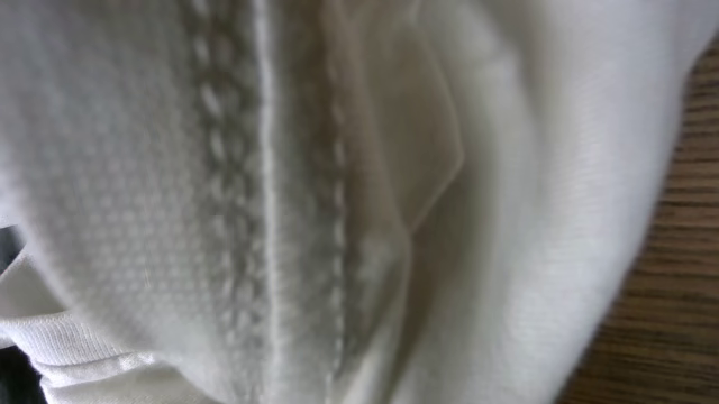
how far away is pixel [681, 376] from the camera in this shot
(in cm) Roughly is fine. 9 cm
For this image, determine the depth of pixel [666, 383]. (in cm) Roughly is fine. 9 cm
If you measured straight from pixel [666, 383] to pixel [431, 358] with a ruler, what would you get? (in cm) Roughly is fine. 6 cm
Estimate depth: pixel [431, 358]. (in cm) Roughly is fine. 9 cm
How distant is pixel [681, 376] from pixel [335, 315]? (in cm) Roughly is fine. 8 cm
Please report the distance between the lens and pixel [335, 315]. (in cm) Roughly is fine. 8 cm
